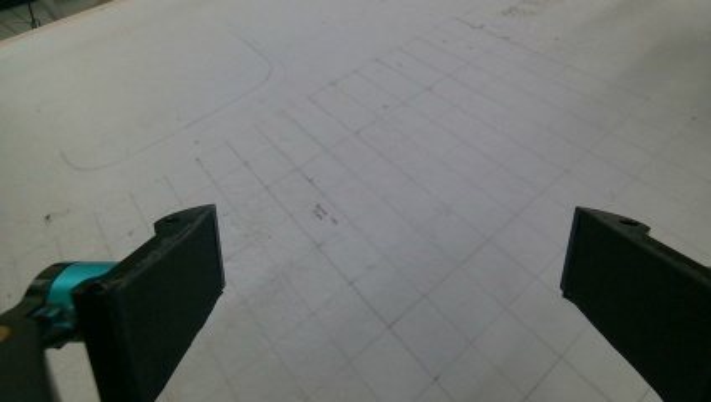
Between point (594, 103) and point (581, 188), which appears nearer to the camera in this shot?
point (581, 188)

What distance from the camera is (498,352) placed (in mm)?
133

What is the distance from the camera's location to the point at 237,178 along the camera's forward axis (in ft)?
0.644

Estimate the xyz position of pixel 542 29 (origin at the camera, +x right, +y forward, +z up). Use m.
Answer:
(0.137, 0.265, 0.126)

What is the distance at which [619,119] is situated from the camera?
0.660ft

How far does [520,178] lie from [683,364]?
0.128 meters

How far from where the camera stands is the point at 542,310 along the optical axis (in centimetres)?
14.1

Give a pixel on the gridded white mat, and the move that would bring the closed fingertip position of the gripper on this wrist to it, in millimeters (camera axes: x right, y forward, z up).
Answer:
[403, 168], offset (15, 78, 25)

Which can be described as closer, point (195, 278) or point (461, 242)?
point (195, 278)

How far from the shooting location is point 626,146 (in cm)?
18.9

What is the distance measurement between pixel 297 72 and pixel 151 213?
0.437 feet

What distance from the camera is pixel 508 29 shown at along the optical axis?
0.876 ft

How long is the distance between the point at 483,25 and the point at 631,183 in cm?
16.2

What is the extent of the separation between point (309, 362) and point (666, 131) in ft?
0.708

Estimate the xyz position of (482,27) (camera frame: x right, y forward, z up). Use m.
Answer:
(0.095, 0.272, 0.131)

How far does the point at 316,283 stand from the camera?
0.511 feet

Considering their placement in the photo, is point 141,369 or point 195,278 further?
point 195,278

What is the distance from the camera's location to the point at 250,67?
0.862 feet
